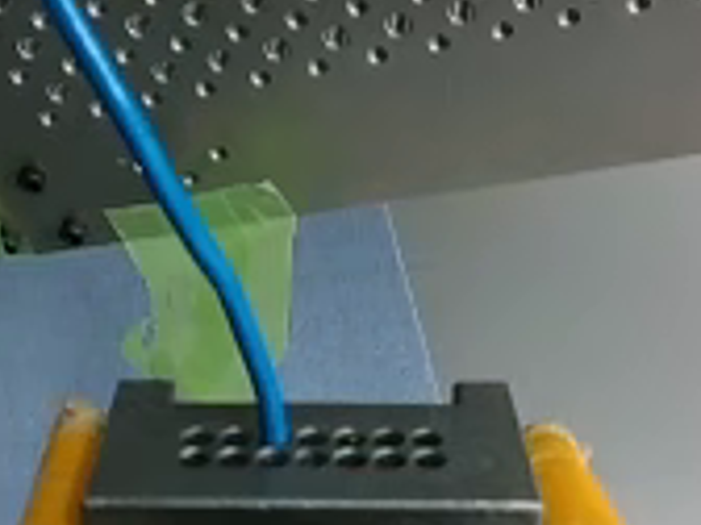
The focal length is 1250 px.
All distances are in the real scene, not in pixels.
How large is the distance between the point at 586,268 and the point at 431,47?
31.1cm

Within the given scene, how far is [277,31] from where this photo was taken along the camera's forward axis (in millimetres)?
391

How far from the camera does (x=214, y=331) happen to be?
46.0 centimetres

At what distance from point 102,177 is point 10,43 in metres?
0.064

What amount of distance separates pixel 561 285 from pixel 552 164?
0.860ft

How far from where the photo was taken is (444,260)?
2.206ft

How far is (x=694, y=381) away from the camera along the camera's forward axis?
698mm

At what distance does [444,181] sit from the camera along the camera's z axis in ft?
1.432

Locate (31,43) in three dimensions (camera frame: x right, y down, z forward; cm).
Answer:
(-10.4, -7.2, 40.7)

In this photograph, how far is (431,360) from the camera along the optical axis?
695 mm

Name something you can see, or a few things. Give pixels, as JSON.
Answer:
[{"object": "blue cable", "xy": [123, 93]}, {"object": "black connector", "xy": [315, 502]}]

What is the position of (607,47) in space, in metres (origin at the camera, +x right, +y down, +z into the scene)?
(0.077, -0.065, 0.385)

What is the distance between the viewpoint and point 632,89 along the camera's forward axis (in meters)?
0.397

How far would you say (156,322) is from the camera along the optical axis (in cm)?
47.4

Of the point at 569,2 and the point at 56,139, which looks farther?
the point at 56,139

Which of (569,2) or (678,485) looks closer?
(569,2)

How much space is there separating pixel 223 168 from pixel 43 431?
0.245 meters

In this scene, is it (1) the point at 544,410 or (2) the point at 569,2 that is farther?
(1) the point at 544,410
